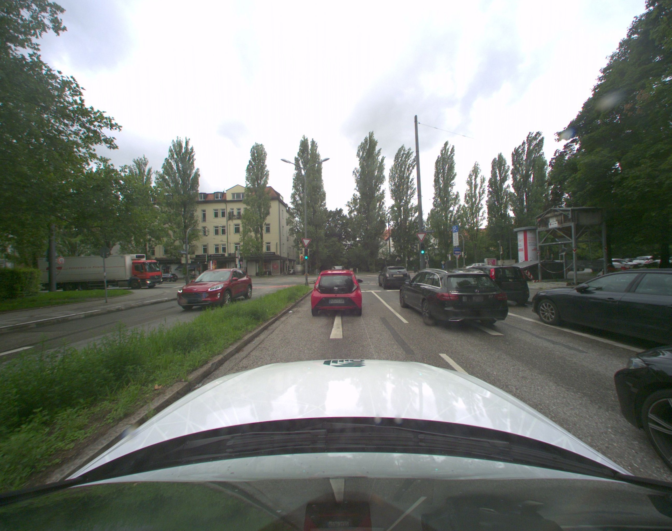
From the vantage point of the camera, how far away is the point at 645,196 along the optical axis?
37.2 ft

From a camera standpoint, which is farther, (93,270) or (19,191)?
(93,270)

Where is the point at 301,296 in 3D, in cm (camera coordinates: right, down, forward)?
(-184, 153, 1195)

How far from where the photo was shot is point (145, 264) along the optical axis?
2633 cm

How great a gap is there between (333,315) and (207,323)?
3547mm

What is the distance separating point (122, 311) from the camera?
11.4m

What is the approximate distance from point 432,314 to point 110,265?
108 feet

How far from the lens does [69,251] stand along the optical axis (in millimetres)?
52974

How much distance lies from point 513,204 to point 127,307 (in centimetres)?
7312

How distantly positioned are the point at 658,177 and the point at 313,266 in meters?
51.9

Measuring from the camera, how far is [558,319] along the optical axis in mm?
6172

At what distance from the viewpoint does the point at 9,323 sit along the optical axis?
817 cm

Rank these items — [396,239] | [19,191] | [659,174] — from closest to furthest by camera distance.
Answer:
[19,191] → [659,174] → [396,239]

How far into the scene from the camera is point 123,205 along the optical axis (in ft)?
38.1

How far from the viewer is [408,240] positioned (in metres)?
57.3

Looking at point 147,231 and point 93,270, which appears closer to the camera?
point 147,231

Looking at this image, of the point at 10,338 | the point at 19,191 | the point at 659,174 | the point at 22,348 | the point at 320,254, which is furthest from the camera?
the point at 320,254

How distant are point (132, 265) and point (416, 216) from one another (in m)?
51.2

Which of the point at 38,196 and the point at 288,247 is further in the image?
the point at 288,247

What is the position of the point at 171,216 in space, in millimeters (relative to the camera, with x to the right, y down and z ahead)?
(-33731, -9371, 50121)

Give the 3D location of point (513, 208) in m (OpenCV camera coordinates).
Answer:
(39.21, -12.35, 56.93)

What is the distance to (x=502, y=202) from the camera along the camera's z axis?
57.3 meters

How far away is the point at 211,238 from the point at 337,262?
30258mm
